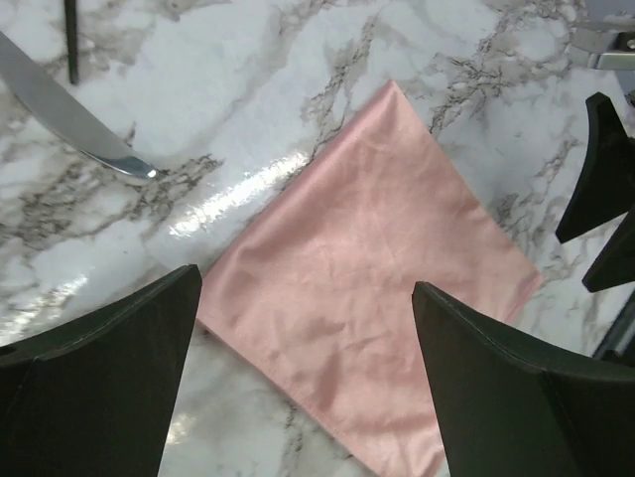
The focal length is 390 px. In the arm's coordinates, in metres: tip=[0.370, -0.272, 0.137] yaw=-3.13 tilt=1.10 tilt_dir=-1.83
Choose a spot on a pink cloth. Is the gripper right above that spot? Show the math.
Pink cloth: pixel (308, 295)
Where the gripper would land: (223, 297)
Offset right in the picture ≈ 0.061 m
Offset up in the picture ≈ 0.002 m
Picture right, in the arm's axes = (cos(yaw), sin(yaw)) = (cos(-3.13), sin(-3.13)) = (-1.000, -0.012)
Picture up, in the arm's axes = (-sin(yaw), cos(yaw)) = (0.012, -1.000)
Move = offset right * picture right + offset up * picture up = 0.061 * (-1.000, -0.012) + 0.002 * (0.012, -1.000) = (-0.061, -0.003) m
Target = tip + move = (0.370, -0.272) + (-0.061, -0.003) = (0.309, -0.275) m
Length of the move = sqrt((-0.061)^2 + (-0.003)^2) = 0.061 m
Lined up (within 0.02 m)? 0.061 >= 0.02, so no
